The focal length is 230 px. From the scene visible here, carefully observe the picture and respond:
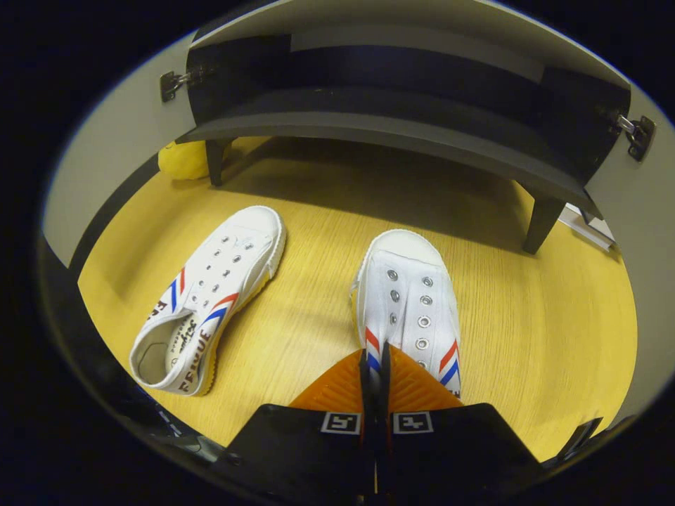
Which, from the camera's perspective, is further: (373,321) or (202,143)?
(202,143)

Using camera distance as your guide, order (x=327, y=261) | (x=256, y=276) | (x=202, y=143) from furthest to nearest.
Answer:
(x=202, y=143), (x=327, y=261), (x=256, y=276)

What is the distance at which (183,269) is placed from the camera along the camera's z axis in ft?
0.576

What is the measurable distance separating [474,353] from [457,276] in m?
0.089

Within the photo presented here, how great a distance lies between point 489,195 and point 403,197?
144 mm

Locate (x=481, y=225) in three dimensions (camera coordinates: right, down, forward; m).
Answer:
(0.181, -0.042, 0.238)

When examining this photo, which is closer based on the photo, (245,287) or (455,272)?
(245,287)

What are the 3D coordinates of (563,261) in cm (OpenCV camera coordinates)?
(31.6, 1.0, 19.5)

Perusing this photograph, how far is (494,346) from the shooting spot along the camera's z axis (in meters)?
0.151

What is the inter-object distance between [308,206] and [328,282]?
11.5cm

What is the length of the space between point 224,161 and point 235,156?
0.079 feet

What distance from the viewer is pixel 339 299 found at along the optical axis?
196 millimetres

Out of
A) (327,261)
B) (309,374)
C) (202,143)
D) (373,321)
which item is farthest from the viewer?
(202,143)

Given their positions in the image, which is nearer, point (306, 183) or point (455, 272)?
point (455, 272)

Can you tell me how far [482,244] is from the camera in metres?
0.221

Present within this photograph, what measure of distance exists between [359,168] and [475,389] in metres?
0.341

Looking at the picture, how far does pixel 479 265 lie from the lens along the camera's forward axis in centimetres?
20.5

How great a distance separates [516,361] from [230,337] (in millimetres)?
271

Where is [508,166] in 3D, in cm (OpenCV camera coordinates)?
(13.0, -8.0, 12.6)

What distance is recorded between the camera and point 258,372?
15.8 cm

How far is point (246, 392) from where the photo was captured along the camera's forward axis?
14.7 cm

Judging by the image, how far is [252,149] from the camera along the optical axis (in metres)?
0.367

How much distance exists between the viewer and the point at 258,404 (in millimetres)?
140
